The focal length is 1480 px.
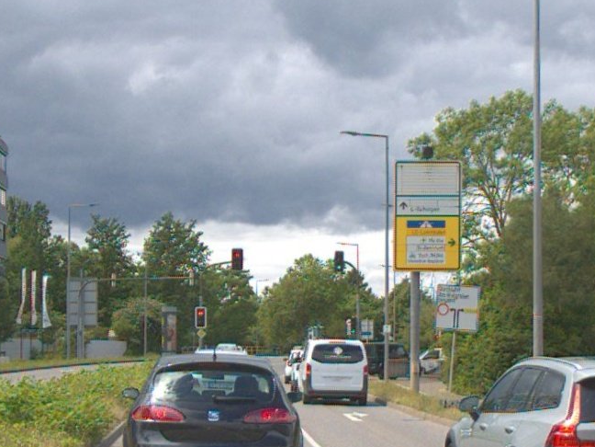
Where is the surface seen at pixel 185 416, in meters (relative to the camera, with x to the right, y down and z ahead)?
(-1.01, 1.66, 13.33)

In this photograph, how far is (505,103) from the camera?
68071mm

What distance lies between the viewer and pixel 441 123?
6874cm

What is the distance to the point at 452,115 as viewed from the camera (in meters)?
68.4

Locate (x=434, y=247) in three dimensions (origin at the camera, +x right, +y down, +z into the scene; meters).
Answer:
(4.55, 0.80, 49.55)

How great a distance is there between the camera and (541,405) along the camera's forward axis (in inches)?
460

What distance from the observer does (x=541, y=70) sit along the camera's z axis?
94.1 ft

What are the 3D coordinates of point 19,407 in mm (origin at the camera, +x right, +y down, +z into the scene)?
(-3708, 2332, 19537)

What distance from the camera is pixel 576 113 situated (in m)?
71.0

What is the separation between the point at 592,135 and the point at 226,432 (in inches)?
2095

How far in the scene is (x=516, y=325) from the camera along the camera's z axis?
6561 cm

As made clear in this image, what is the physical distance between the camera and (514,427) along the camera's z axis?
11.7 meters

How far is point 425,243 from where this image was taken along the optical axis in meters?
49.6
